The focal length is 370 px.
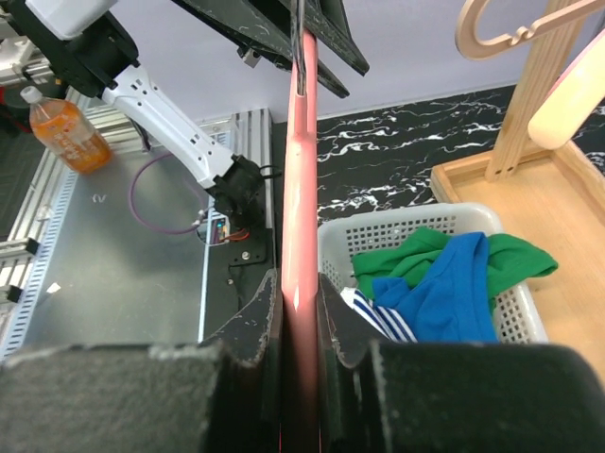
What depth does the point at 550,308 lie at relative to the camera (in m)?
0.532

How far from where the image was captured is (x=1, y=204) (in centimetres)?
101.9

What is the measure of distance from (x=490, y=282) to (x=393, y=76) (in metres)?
0.536

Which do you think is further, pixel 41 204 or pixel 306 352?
pixel 41 204

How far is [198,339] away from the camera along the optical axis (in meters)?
0.604

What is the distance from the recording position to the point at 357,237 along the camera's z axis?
56.7 cm

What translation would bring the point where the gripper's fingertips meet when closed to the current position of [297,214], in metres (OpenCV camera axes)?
(-0.001, -0.025, -0.026)

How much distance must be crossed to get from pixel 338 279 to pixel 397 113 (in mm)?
424

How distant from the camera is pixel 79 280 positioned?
0.707 metres

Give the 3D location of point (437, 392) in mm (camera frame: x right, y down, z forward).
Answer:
(11, 14, 31)

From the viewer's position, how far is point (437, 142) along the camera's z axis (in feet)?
2.425

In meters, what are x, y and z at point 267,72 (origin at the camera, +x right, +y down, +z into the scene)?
(-0.083, -0.345, 0.803)

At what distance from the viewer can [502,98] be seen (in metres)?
0.771

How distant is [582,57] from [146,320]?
663mm

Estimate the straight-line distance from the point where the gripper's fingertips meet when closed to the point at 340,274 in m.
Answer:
0.449

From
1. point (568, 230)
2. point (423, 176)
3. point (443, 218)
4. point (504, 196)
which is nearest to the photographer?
point (443, 218)

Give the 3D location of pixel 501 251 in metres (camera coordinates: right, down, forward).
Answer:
(0.254, 0.027, 0.478)

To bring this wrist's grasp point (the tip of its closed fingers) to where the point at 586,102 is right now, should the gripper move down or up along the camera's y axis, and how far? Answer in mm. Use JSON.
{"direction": "up", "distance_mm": 92}

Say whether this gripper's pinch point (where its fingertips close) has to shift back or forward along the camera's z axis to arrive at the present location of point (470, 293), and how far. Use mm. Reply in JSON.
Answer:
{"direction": "forward", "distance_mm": 301}

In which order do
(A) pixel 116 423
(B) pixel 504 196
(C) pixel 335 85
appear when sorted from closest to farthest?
(A) pixel 116 423
(C) pixel 335 85
(B) pixel 504 196

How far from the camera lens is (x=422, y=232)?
1.773 ft

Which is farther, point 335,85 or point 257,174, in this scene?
point 257,174

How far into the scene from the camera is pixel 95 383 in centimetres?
3.2

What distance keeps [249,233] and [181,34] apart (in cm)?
41.7

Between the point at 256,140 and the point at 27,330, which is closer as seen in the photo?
the point at 27,330

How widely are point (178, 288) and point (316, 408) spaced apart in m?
0.609

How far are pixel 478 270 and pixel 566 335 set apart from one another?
6.97 inches
